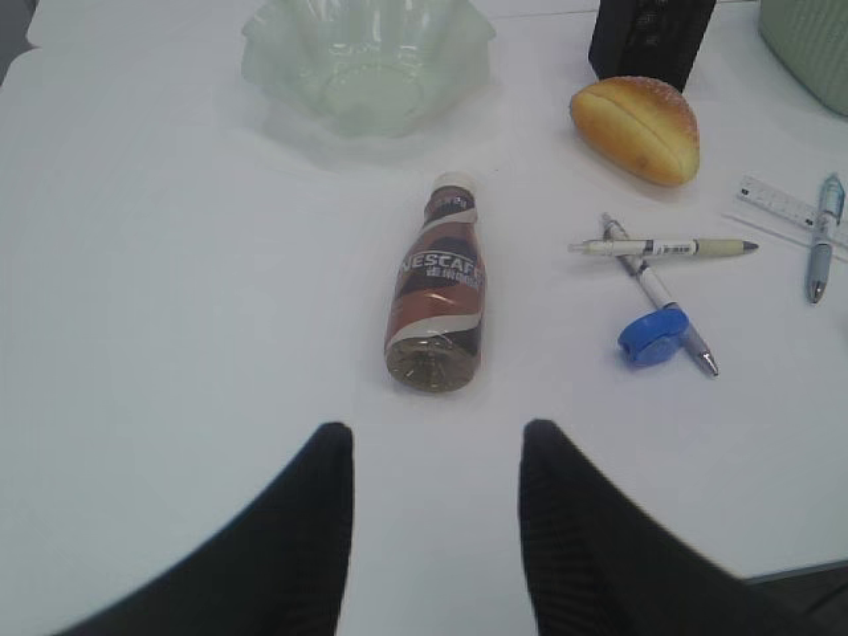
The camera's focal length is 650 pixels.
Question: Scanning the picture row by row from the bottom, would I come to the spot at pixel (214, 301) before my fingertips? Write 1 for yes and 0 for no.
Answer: 0

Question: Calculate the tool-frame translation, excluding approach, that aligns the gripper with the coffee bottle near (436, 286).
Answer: right: 3 millimetres, down: 60 millimetres

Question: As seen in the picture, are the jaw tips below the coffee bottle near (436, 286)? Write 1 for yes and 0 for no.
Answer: 1

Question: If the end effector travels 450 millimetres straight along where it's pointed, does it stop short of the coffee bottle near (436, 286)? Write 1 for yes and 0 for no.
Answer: 0

